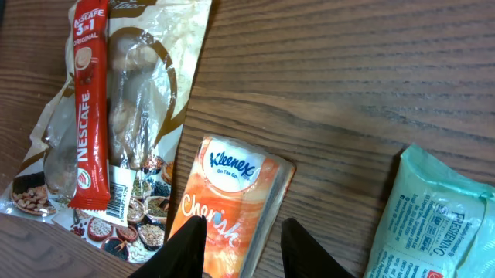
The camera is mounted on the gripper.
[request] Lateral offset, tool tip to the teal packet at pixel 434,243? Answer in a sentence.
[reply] The sideways correction needed to align the end effector with the teal packet at pixel 434,243 is 8 cm right.
